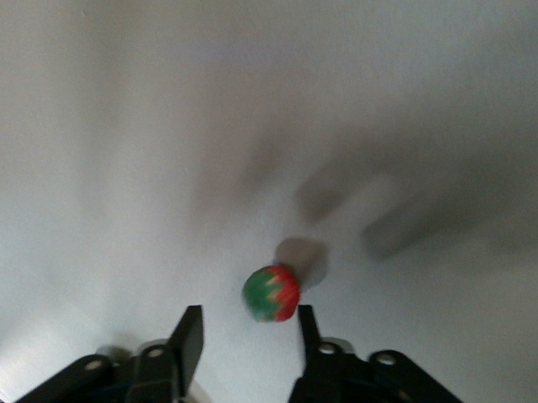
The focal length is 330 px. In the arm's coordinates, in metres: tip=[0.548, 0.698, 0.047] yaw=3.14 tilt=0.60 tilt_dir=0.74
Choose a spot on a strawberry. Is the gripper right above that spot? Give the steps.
Strawberry: at (271, 294)
Going straight down, the gripper lands at: (264, 298)
Offset right in the image: about 0.003 m
Offset up in the image: about 0.003 m
Image right, in the arm's axes = (cos(yaw), sin(yaw)) = (cos(3.14), sin(3.14)) = (-1.000, 0.002)
Image up, in the arm's axes = (-sin(yaw), cos(yaw)) = (-0.002, -1.000)
Move = offset right * image right + offset up * image up = 0.003 * (-1.000, 0.002) + 0.003 * (-0.002, -1.000) = (-0.003, -0.003) m
Goal = tip + move = (0.548, 0.698) + (-0.003, -0.003) = (0.545, 0.695) m
Length of the move = sqrt((-0.003)^2 + (-0.003)^2) = 0.004 m
Lined up (within 0.02 m)? 0.004 < 0.02, so yes
